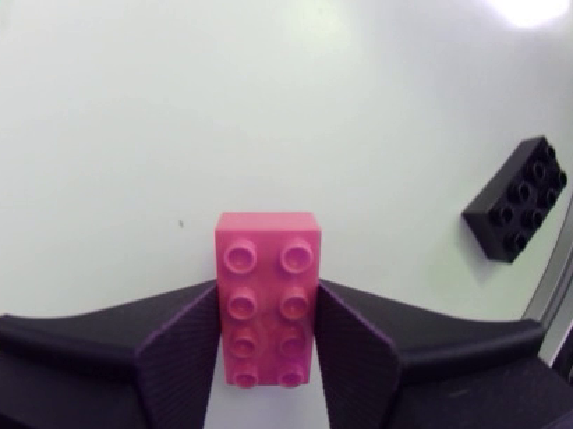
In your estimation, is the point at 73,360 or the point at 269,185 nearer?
the point at 73,360

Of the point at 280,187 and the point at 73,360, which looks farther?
the point at 280,187

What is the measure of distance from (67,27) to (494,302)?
27.8 centimetres

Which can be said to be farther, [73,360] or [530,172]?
[530,172]

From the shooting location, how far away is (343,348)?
2.83 inches

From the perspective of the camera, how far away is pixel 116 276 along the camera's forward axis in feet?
0.42

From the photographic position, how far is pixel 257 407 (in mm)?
132

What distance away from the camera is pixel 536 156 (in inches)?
4.64

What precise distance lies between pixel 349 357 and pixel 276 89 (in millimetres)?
108

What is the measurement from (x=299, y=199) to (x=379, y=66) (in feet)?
0.24

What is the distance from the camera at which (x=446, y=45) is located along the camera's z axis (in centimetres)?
13.4

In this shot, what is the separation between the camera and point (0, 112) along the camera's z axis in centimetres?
12.1

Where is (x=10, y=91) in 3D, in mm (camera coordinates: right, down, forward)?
(-160, -71, 121)

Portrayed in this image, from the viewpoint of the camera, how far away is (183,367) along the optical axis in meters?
0.06

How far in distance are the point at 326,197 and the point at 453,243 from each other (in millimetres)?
66

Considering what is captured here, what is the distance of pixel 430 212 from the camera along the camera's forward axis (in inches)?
5.28

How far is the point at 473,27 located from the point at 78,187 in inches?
8.94

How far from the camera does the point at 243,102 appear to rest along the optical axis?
0.423 ft

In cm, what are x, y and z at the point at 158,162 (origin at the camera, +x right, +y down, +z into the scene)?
(-5.5, -2.2, 12.7)

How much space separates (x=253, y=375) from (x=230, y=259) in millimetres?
45

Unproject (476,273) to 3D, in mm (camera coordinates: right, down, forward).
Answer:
(95, 30, 136)
